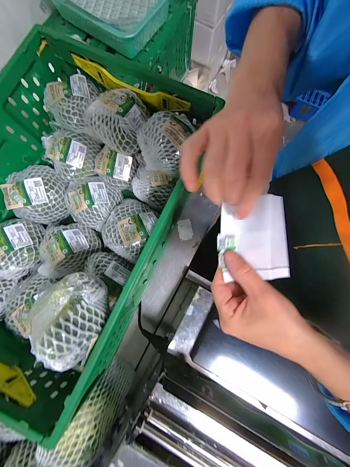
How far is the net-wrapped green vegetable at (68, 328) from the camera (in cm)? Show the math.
Edge pixels: (69, 274), (69, 370)
Physical span ≈ 13.8 cm
Span in the image = 370 - 274 = 96 px
Focal length ≈ 190 px
Distance = focal length * physical span / span in the image = 190 * 13.8 / 96 = 27.3 cm
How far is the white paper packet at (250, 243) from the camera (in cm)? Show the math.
Edge pixels: (265, 194), (265, 280)
Physical span ≈ 9.5 cm
Span in the image = 280 - 194 = 86 px
Distance = focal length * physical span / span in the image = 190 * 9.5 / 86 = 21.0 cm
